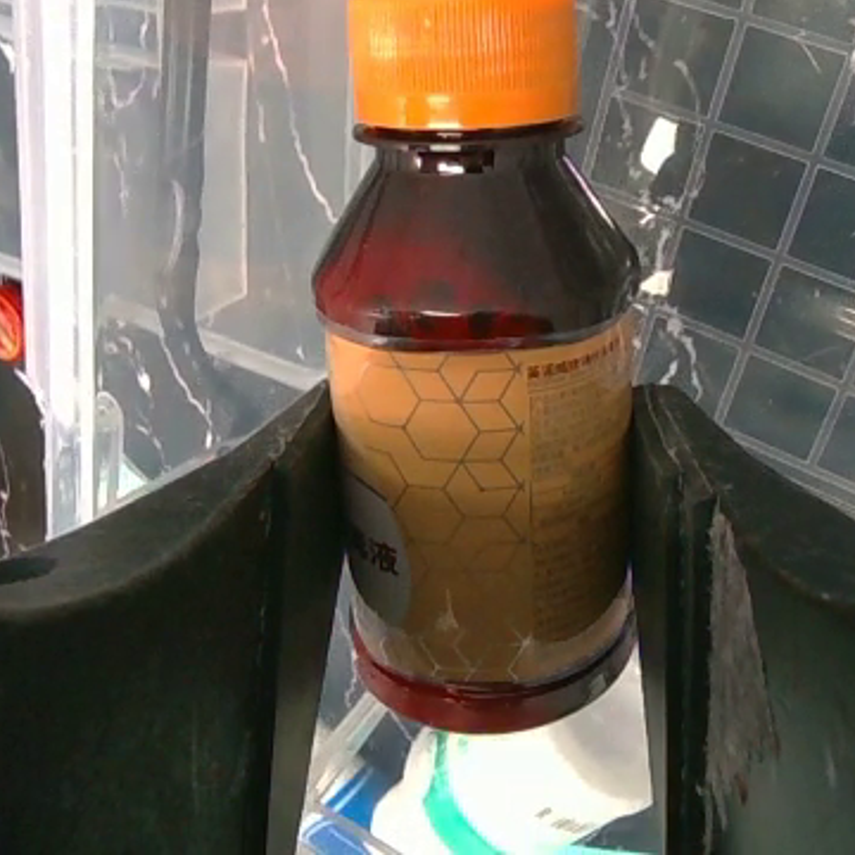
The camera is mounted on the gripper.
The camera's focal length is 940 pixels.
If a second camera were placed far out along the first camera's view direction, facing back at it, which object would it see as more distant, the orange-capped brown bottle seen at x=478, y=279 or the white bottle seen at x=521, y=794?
the orange-capped brown bottle
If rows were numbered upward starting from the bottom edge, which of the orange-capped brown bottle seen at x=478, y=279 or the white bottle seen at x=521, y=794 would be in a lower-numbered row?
the white bottle
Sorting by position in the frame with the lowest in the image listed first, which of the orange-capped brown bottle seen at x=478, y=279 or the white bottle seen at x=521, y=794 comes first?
the white bottle
